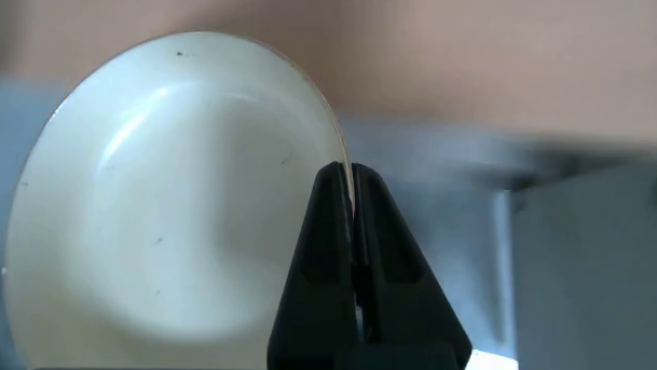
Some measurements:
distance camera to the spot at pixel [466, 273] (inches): 34
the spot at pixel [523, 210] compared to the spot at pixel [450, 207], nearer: spot at pixel [523, 210]
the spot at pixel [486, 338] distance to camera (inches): 34
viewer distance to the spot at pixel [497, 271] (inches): 33
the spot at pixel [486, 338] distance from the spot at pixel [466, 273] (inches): 6
